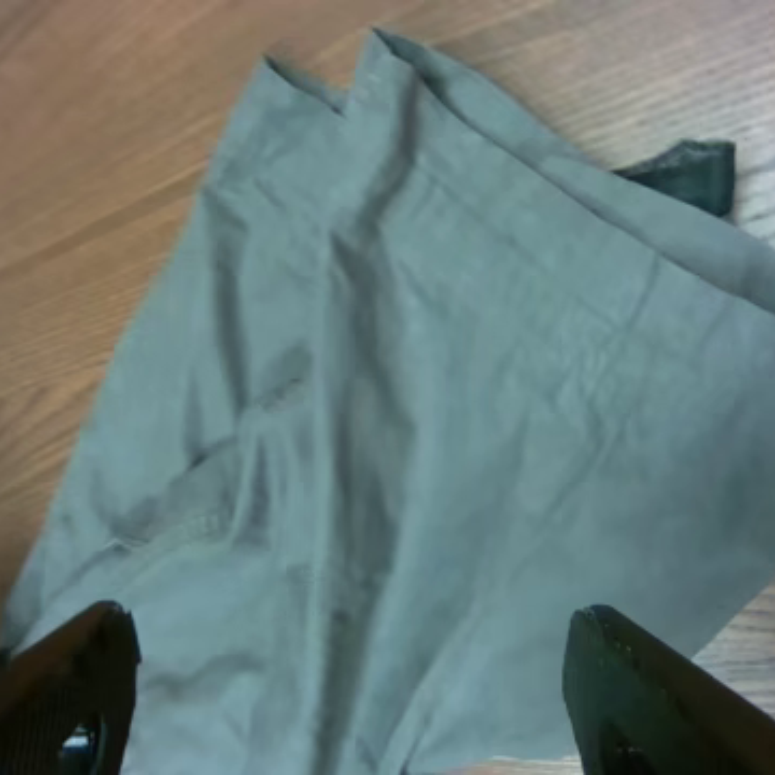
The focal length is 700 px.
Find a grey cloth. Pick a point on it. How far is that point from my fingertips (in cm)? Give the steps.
Where the fingertips would meet: at (347, 641), depth ~ 9.5 cm
Grey cloth: at (491, 401), depth ~ 32.7 cm
Forward = object depth - fingertip depth = 32.7 - 9.5 = 23.2 cm
Right of the fingertips ~ 6.7 cm
Down from the fingertips ~ -2.7 cm
Distance = sqrt(forward**2 + right**2 + down**2) = sqrt(23.2**2 + 6.7**2 + (-2.7)**2) = 24.3 cm
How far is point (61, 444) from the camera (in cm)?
48.0
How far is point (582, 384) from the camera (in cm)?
30.7
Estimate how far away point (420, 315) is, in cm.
34.3
